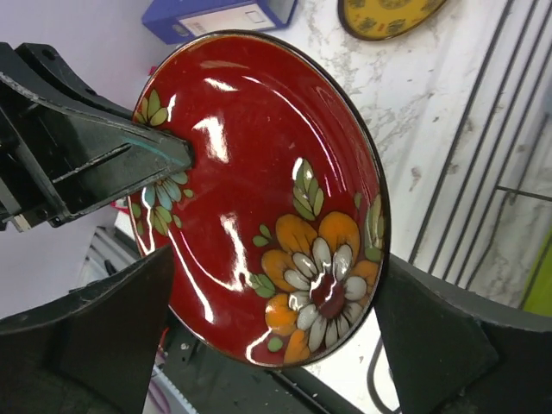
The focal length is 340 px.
To be in line with the red floral plate near (274,224), the fingertips should slide 2mm to the right.
Relative to the camera, the red floral plate near (274,224) sits at a depth of 162mm.
